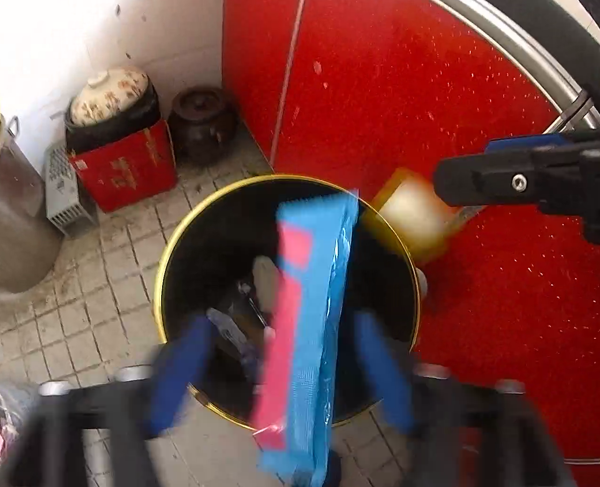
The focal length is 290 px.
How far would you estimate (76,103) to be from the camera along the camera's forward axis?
47.8cm

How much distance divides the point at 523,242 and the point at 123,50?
90.1 centimetres

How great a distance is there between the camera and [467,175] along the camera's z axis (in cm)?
8.8

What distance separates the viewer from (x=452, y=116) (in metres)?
0.239

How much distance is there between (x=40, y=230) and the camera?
0.534 m

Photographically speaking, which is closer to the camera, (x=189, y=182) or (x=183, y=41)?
(x=183, y=41)

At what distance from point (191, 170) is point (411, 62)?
743 millimetres

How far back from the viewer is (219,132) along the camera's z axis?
727 mm

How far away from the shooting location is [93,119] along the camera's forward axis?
1.582 feet

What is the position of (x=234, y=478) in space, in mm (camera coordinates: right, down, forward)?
(-145, 568, 512)

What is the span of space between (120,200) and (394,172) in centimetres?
72.2

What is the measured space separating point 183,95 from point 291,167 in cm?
40.7

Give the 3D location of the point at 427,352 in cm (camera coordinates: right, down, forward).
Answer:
(21.4, 17.8, 42.2)

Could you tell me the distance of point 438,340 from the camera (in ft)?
1.277

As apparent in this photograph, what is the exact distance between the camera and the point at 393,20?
0.232 m

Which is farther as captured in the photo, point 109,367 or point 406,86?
point 109,367

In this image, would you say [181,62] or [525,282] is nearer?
[525,282]
